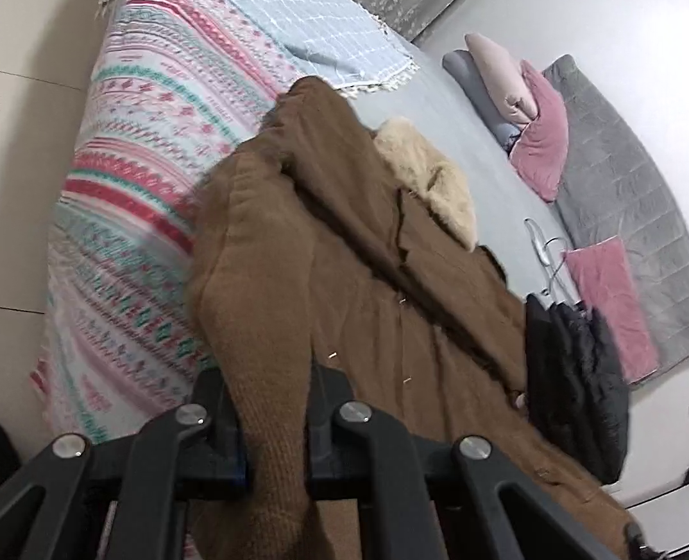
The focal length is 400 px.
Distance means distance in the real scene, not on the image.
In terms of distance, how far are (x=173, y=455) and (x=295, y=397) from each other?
1.27 inches

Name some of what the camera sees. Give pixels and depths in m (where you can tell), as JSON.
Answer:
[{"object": "cream fleece collar", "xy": [429, 175]}, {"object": "pink-and-teal patterned blanket", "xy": [132, 192], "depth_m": 0.266}]

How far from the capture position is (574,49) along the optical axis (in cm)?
180.9

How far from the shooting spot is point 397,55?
1.138 m

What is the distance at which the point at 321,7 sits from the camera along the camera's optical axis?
0.879 metres

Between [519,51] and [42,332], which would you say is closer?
[42,332]

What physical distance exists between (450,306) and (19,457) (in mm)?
634

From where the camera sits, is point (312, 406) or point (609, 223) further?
point (609, 223)

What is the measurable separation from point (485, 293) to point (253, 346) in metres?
0.574

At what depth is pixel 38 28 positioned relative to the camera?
65.4 centimetres

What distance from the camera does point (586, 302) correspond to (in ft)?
4.612

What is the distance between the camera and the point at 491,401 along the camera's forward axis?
48.6cm

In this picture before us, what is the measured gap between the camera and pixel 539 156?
5.334 feet

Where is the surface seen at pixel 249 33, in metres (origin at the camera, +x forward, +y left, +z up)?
(0.507, 0.134, 0.379)

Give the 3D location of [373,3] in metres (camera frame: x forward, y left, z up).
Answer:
(2.118, -0.270, 1.778)

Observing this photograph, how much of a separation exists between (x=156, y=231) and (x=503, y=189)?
1.203 metres

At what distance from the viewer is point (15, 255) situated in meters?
0.488

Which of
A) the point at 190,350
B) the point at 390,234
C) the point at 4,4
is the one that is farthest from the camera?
the point at 4,4
